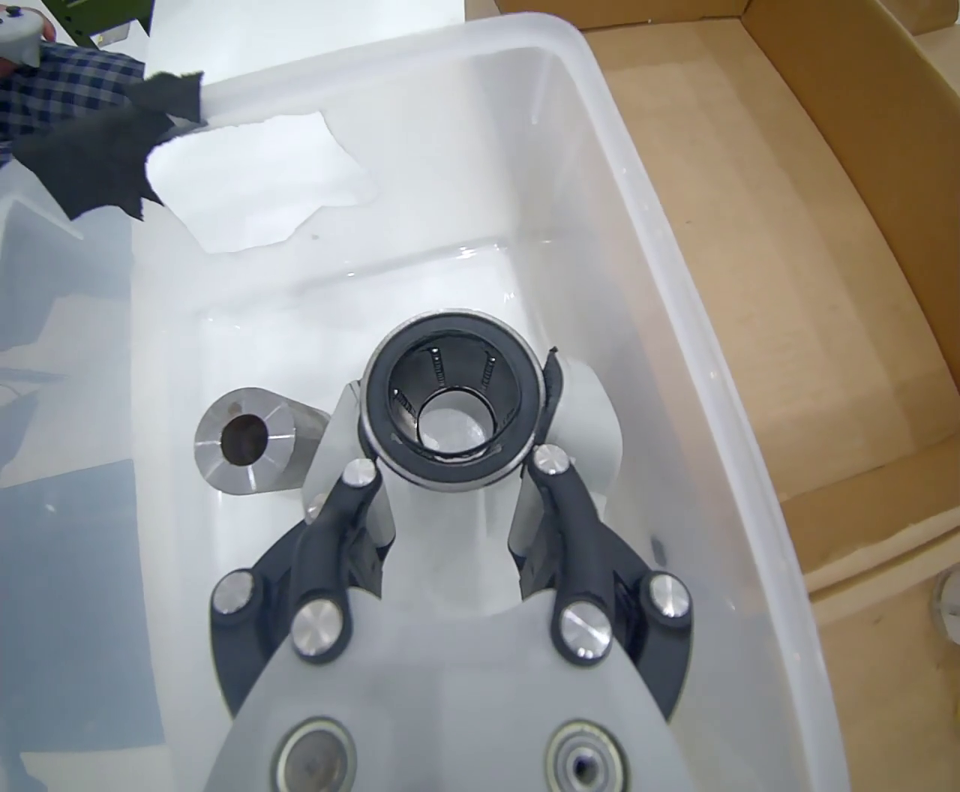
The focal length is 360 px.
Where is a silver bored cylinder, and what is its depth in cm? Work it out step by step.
Location: (244, 451)
Edges: (236, 494), (275, 393)
Size in pixels = sqrt((275 - 236)^2 + (494 - 393)^2) = 108 px
Actual size: about 3.7 cm
Depth = focal length * actual size / size in pixels = 360 * 3.7 / 108 = 12.3 cm
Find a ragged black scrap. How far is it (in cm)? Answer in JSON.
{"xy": [98, 150], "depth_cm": 10.4}
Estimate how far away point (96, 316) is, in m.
0.17
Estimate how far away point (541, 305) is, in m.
0.18
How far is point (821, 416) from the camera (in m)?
0.16
